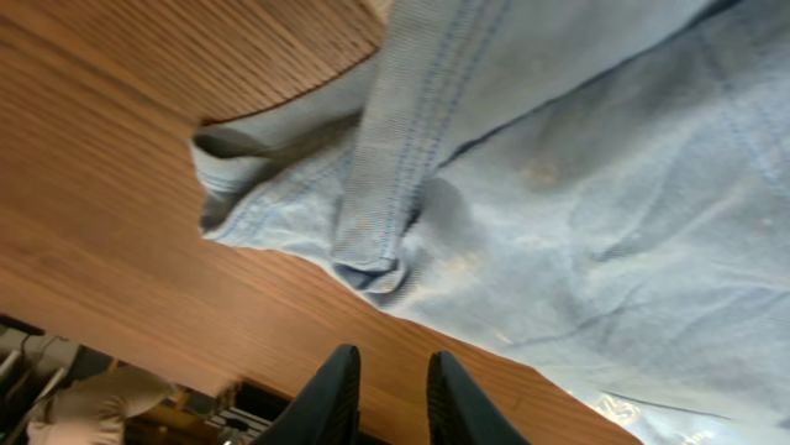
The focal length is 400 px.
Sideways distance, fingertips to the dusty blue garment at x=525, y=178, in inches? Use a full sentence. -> The arm's lateral step to align the jaws with the dusty blue garment at x=525, y=178 is 1.5in right.
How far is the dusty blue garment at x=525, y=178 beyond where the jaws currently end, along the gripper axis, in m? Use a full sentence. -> Depth-wise, along the approach, the dusty blue garment at x=525, y=178 lies in front of the fingers by 0.041m.
